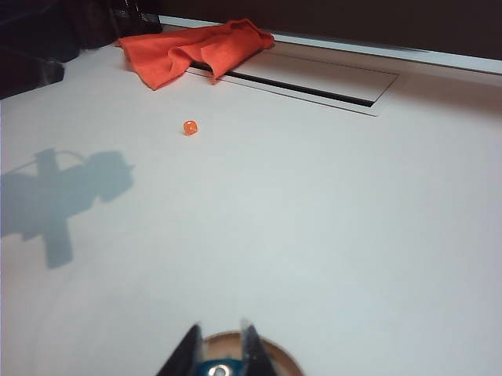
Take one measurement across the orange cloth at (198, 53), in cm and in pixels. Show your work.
Actual span ≈ 22.4 cm
Opposite edges: (131, 64), (272, 42)
Apparent span = sqrt((272 - 131)^2 + (64 - 42)^2) = 143 px
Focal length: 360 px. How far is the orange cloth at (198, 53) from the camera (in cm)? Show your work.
Depth = focal length * actual span / apparent span = 360 * 22.4 / 143 = 56.4 cm
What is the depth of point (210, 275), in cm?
26.2
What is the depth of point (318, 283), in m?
0.248
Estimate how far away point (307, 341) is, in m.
0.218
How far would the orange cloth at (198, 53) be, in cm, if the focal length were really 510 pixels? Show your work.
Depth = focal length * actual span / apparent span = 510 * 22.4 / 143 = 79.9 cm
